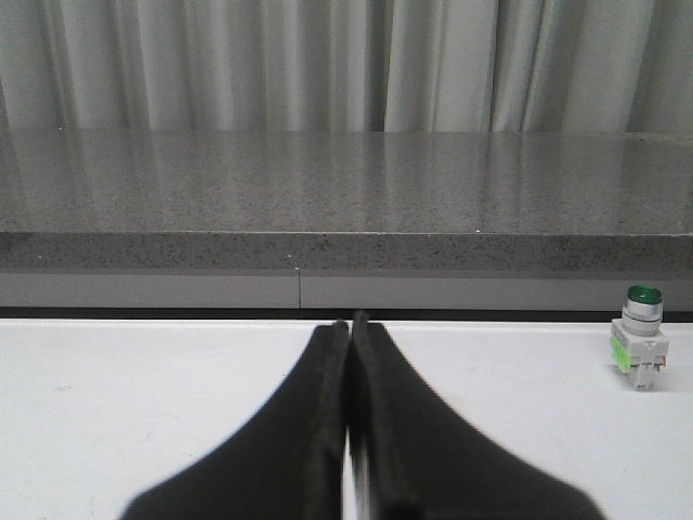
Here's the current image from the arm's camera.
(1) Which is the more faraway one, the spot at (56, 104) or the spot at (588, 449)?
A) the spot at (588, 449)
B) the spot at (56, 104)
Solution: B
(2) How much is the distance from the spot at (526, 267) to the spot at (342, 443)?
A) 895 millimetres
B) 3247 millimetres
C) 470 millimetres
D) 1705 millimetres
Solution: C
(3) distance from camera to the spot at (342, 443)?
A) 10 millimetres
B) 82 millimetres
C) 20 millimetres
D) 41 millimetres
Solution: B
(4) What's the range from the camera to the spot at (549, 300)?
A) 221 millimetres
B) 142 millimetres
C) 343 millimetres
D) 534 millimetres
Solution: D
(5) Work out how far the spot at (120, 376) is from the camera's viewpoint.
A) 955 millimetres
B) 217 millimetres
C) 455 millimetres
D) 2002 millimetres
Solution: C
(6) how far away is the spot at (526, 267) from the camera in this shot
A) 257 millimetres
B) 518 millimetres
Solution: B
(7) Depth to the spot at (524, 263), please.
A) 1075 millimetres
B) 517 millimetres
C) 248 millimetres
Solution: B
